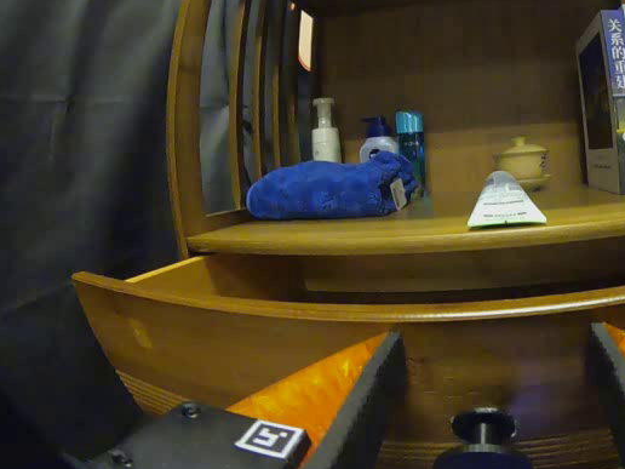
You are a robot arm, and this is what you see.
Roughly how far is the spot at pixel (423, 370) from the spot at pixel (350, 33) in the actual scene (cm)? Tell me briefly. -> Somewhere around 64.9 centimeters.
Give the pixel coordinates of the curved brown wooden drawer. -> (482, 332)
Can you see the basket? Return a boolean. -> false
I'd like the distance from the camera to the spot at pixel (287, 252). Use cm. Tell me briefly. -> About 34.6 centimeters from the camera.
